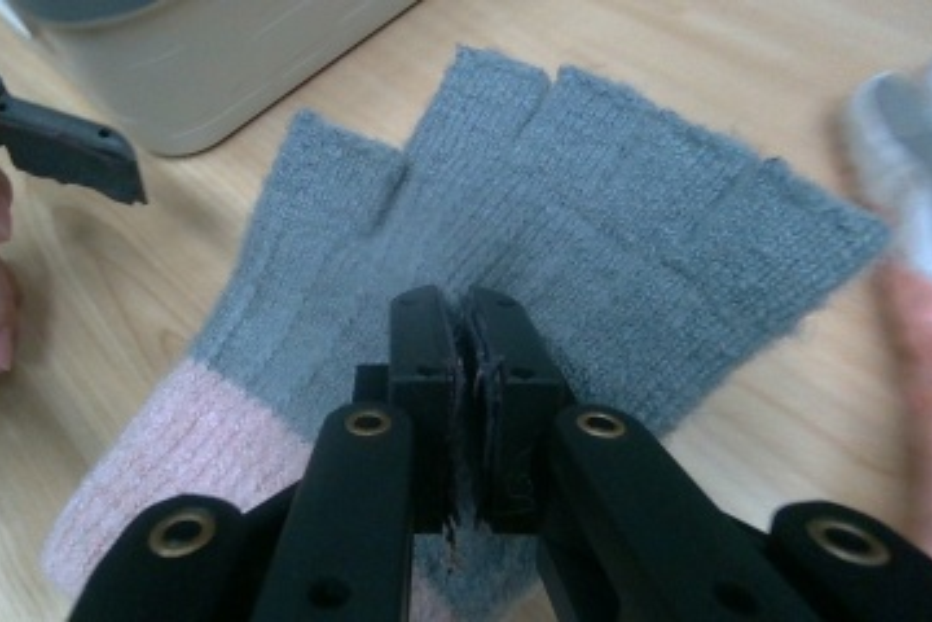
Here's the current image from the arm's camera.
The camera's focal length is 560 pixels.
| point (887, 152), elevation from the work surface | 2.2 centimeters. |
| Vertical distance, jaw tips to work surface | 8.1 centimeters. |
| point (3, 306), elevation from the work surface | 3.1 centimeters. |
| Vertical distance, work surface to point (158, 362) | 0.0 centimeters. |
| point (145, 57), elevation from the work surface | 5.4 centimeters. |
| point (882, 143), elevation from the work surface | 2.2 centimeters. |
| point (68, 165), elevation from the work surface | 6.6 centimeters. |
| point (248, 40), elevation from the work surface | 4.0 centimeters. |
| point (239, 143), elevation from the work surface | 0.0 centimeters. |
